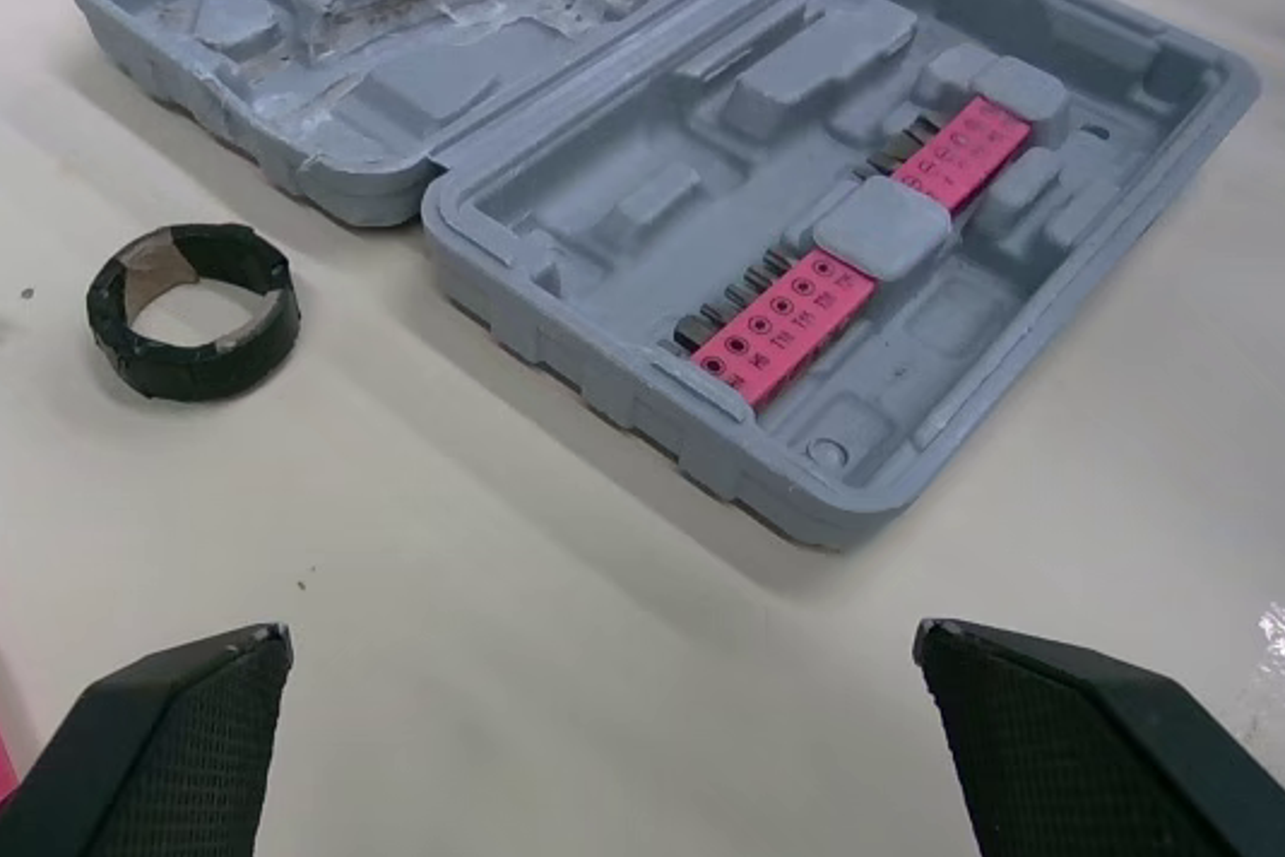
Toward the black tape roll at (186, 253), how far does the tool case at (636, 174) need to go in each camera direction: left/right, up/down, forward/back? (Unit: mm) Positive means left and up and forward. 99, -22, -12
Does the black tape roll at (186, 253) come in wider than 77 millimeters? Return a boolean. false
